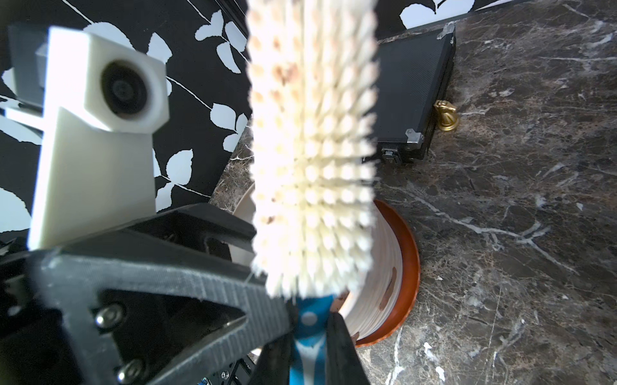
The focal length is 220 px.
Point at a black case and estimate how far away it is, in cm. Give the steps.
Pixel: (416, 59)
Edge pixels: (407, 161), (417, 35)
Apparent size = sqrt((417 - 407)^2 + (161 - 35)^2) = 126 px
True size: about 20.5 cm
Distance = focal length * true size / apparent size = 220 * 20.5 / 126 = 35.8 cm
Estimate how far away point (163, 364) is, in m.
0.082
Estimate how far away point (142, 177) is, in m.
0.107
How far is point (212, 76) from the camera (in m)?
0.615
